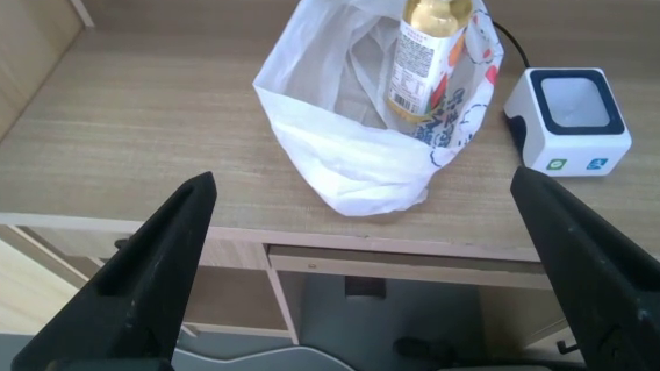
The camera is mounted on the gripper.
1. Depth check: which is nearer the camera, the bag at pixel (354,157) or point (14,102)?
the bag at pixel (354,157)
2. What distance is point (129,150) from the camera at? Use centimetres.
about 44.8 centimetres
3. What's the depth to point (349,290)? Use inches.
about 42.0 inches
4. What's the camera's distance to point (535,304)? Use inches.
about 31.5 inches
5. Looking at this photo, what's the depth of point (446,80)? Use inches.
about 17.6 inches
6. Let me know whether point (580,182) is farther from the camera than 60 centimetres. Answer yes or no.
no
